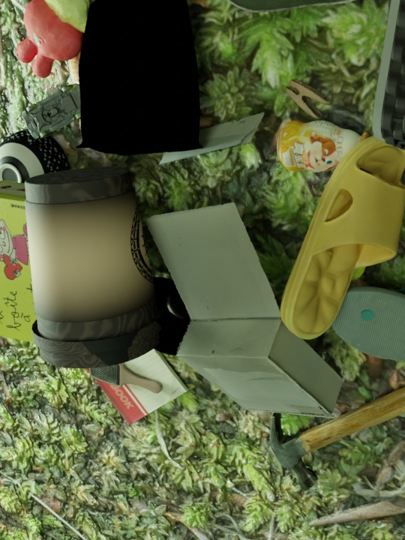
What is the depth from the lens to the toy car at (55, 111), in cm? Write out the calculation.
Edge pixels: (27, 127), (80, 98)
Real size parallel to the image plane ≈ 8.7 cm
Size in the image = sqrt((80 - 27)^2 + (127 - 98)^2) = 60 px
Focal length ≈ 690 px
Depth = focal length * real size / size in the image = 690 * 8.7 / 60 = 100.0 cm
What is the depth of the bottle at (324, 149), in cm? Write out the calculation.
Edge pixels: (275, 138), (363, 138)
Real size parallel to the image plane ≈ 10.6 cm
Size in the image = 363 - 275 = 88 px
Depth = focal length * real size / size in the image = 690 * 10.6 / 88 = 83.1 cm
